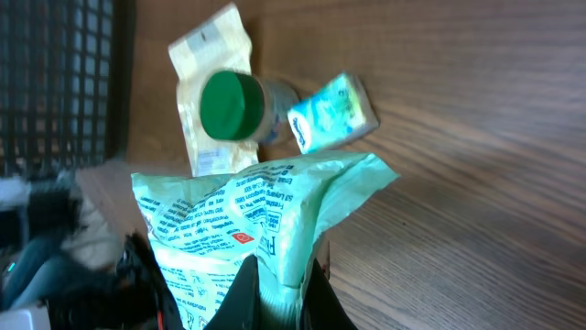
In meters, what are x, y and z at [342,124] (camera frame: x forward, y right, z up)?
(0.258, 0.046, 0.034)

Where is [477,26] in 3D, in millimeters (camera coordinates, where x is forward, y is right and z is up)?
(216, 137, 101)

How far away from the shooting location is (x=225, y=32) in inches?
13.94

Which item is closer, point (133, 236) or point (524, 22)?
point (524, 22)

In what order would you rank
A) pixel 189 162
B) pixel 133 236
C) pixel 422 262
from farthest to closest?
1. pixel 133 236
2. pixel 189 162
3. pixel 422 262

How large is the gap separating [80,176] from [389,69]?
858 mm

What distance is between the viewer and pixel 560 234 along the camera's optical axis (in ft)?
0.62

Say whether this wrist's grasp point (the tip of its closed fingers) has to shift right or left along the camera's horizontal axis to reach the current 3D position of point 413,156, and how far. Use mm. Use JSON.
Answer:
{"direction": "right", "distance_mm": 103}

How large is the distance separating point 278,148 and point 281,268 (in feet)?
0.88

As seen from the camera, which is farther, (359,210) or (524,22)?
(359,210)

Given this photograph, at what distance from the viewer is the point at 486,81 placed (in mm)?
213

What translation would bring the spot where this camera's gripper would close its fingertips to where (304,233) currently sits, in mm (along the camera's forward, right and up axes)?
(-19, 4, 17)

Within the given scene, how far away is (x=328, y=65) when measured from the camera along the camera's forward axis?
0.975 feet

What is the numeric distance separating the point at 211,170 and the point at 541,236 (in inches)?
12.69

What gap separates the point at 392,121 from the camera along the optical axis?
0.844ft

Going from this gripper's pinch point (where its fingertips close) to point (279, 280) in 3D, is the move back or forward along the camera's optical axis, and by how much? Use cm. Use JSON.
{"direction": "back", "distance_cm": 2.1}

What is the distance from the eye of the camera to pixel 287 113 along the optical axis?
0.968ft

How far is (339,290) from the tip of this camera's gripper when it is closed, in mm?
225

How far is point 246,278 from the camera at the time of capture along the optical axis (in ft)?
0.25

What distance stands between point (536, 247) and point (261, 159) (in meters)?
0.26

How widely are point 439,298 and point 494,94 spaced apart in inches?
6.36

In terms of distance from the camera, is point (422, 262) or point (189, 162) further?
point (189, 162)

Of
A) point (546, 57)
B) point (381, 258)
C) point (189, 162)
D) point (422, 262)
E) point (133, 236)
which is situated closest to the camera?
point (546, 57)

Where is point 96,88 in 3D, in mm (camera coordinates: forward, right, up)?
(533, -351, 136)

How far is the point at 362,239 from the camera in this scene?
278mm

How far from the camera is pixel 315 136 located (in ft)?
0.90

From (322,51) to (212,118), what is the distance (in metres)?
0.13
